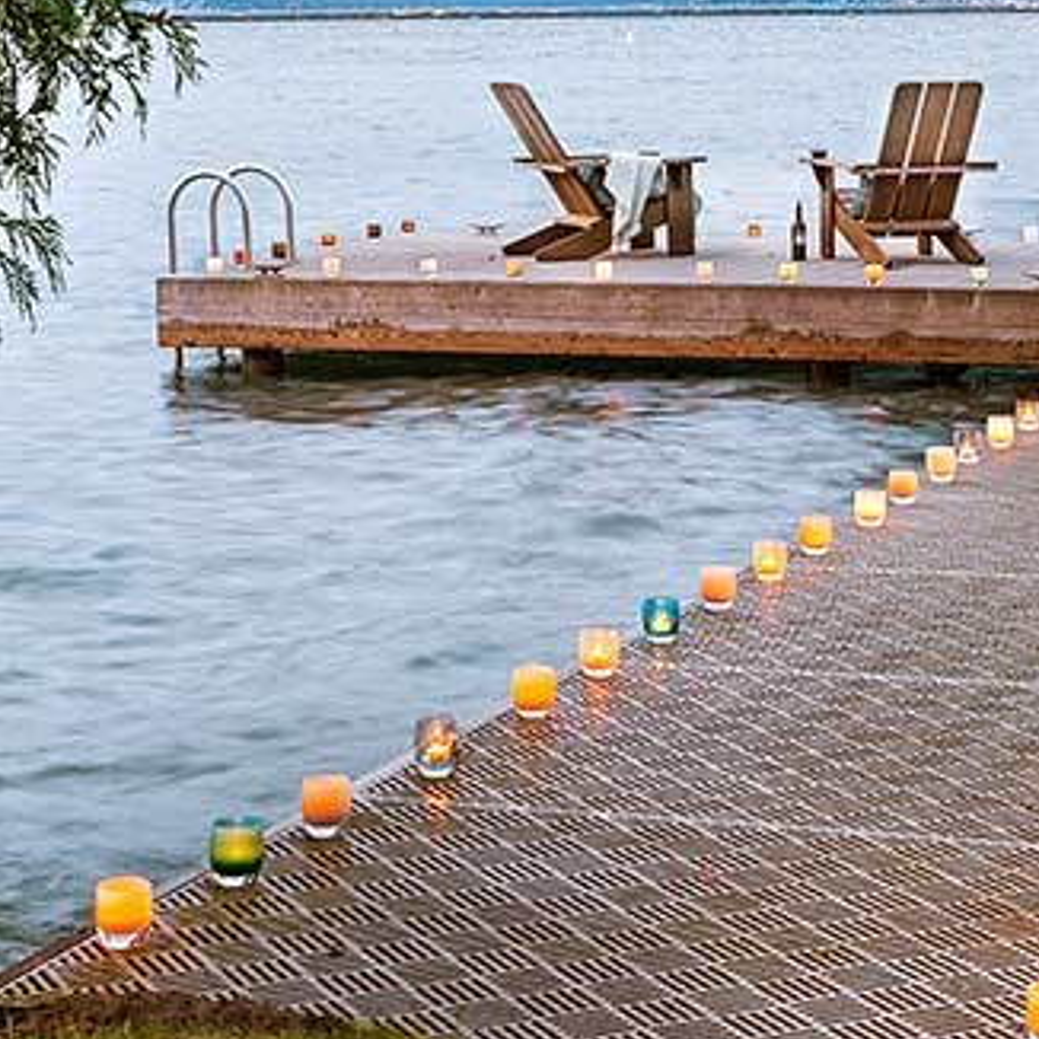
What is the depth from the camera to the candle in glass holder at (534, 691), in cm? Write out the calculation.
Edges: (533, 662), (533, 720)
Physical span across the line of sight ≈ 13.9 cm
Apparent span = 720 - 662 = 58 px
Focal length ≈ 2420 px
Distance from the camera = focal length · physical span / apparent span = 2420 · 13.9 / 58 = 580.0 cm
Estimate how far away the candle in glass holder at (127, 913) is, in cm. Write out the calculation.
Edges: (123, 874), (123, 950)
Physical span across the line of sight ≈ 13.6 cm
Apparent span = 950 - 874 = 76 px
Distance from the camera = focal length · physical span / apparent span = 2420 · 13.6 / 76 = 433.1 cm
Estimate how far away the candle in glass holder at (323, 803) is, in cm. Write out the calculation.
Edges: (326, 773), (326, 840)
Physical span across the line of sight ≈ 13.8 cm
Apparent span = 840 - 773 = 67 px
Distance from the camera = focal length · physical span / apparent span = 2420 · 13.8 / 67 = 498.4 cm
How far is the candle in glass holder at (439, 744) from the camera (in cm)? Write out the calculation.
Edges: (437, 714), (437, 781)
Physical span across the line of sight ≈ 15.0 cm
Apparent span = 781 - 714 = 67 px
Distance from the camera = focal length · physical span / apparent span = 2420 · 15.0 / 67 = 541.8 cm
